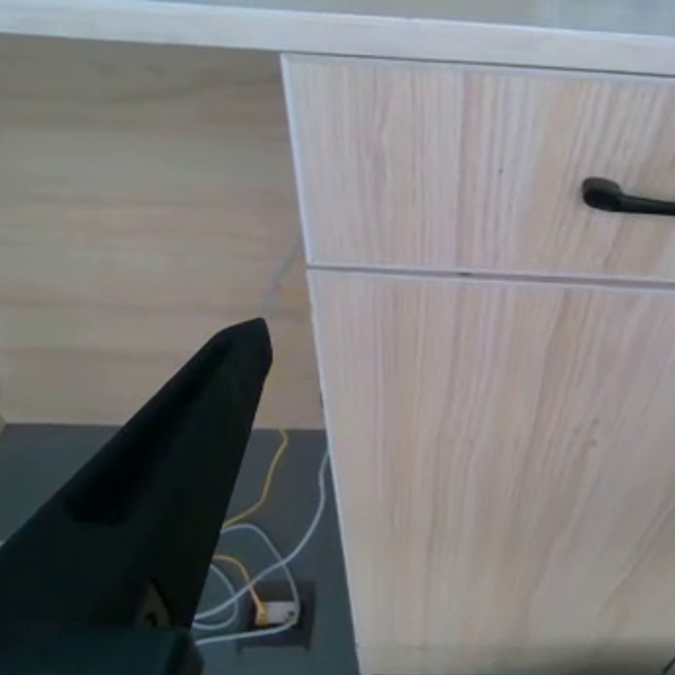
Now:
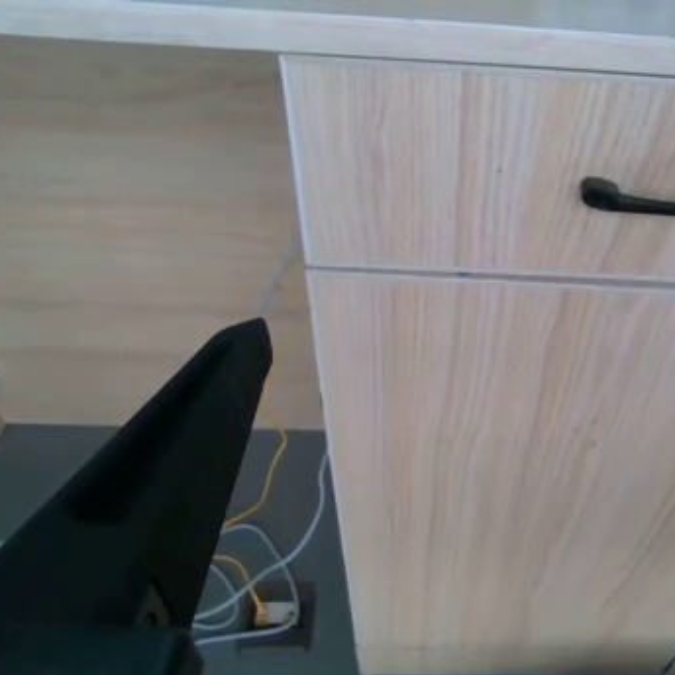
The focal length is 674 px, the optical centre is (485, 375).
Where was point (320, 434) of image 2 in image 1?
[321, 434]
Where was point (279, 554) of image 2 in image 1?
[280, 554]
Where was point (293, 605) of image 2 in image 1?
[293, 605]
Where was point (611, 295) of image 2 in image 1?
[612, 295]
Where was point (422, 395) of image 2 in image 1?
[423, 395]
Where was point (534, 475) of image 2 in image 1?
[535, 476]
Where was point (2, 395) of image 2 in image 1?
[3, 394]
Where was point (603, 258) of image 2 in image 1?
[604, 258]
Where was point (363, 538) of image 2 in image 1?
[364, 538]
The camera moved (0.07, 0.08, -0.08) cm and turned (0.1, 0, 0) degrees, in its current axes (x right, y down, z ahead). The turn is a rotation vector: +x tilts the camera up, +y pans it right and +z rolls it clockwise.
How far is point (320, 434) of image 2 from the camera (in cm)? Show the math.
In image 1: (321, 434)
Lens distortion: small
With the camera's turn undone = (321, 434) rotated by (-0.1, 0, 0) degrees = (321, 435)
Disparity in x = 321 - 320 = 1 px, too small to triangulate
Estimated depth: about 128.0 cm
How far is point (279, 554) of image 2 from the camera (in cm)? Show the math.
In image 1: (280, 554)
Lens distortion: small
With the camera's turn undone = (280, 554) rotated by (-0.1, 0, 0) degrees = (280, 555)
Disparity in x = 280 - 279 = 1 px, too small to triangulate
Estimated depth: about 113.6 cm
